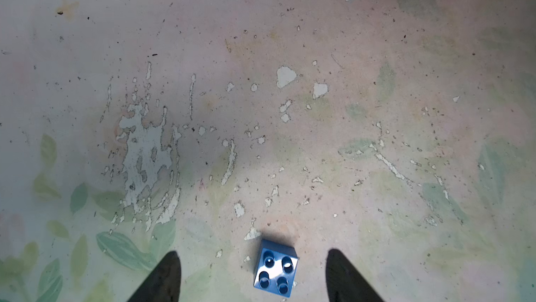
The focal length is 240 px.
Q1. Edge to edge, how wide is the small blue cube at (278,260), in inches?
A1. ~1.2 inches

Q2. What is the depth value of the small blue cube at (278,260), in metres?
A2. ~0.204 metres

